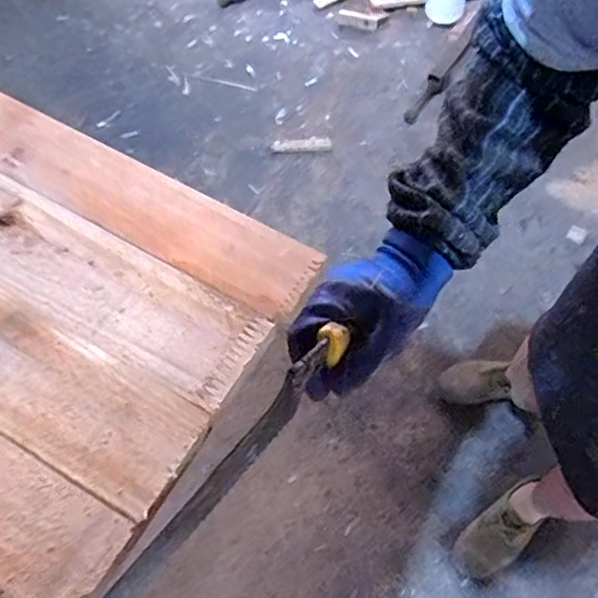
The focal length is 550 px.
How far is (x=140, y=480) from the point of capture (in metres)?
0.268

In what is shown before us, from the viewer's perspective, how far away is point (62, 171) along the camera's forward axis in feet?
1.156

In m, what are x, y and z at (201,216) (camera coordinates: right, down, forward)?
(-0.057, -0.049, 0.332)

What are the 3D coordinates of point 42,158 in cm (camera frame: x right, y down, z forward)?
(-15.9, -8.8, 35.8)

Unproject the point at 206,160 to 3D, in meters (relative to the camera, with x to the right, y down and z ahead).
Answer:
(-0.227, -0.347, 1.398)

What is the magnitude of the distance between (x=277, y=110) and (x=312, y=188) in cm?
26.0

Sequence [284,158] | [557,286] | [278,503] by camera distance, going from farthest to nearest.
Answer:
[284,158]
[557,286]
[278,503]

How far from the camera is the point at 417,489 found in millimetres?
1042

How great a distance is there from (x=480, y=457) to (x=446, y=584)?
0.234m

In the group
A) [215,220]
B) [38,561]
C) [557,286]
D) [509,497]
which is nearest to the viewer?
[38,561]

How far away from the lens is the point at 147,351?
0.975 ft

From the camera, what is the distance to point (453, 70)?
1.417m

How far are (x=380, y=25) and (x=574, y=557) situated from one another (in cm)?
140.1

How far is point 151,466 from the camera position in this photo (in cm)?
27.0

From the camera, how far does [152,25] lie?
1.575 meters

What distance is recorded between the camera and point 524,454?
3.399 feet

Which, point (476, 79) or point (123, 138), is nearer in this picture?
point (476, 79)

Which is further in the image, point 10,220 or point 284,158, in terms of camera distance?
point 284,158

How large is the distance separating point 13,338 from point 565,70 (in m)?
0.375

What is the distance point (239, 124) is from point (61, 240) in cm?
119.2

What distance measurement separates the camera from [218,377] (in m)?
0.288

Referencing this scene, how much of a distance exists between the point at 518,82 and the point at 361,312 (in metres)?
0.198

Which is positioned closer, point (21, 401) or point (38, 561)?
point (38, 561)
